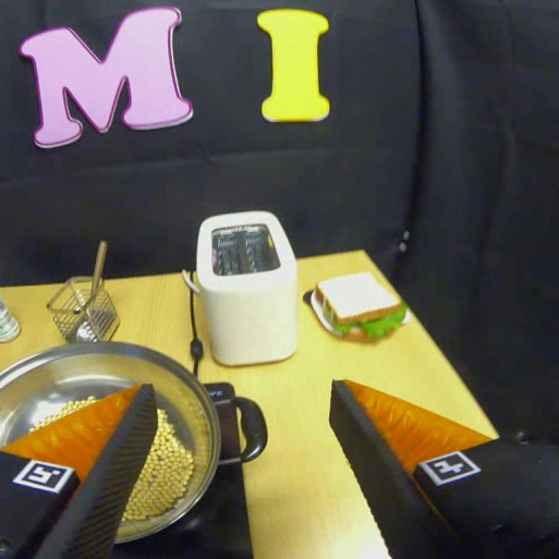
Width-wise, the white toaster comes in at 125 mm.
For the white toaster versus the plate, closer to the camera is the white toaster.
From the look of it, the steel pot is 340 mm from the camera.
